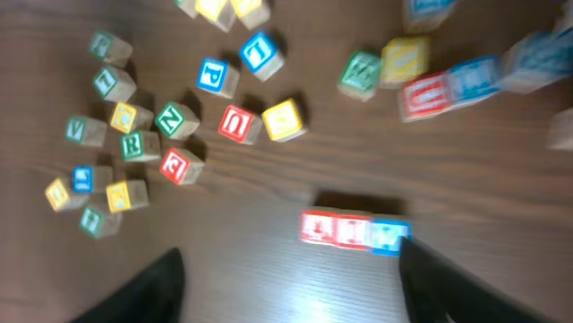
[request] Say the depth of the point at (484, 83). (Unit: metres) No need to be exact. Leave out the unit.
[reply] 0.23
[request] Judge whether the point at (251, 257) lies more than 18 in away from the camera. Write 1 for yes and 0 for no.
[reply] 0
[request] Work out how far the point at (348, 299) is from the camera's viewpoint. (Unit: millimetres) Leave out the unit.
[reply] 289
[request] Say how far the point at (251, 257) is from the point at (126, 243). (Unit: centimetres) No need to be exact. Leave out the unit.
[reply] 17
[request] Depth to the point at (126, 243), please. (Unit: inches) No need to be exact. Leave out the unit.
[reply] 14
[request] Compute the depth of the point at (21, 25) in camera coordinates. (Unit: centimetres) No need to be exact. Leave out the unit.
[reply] 43
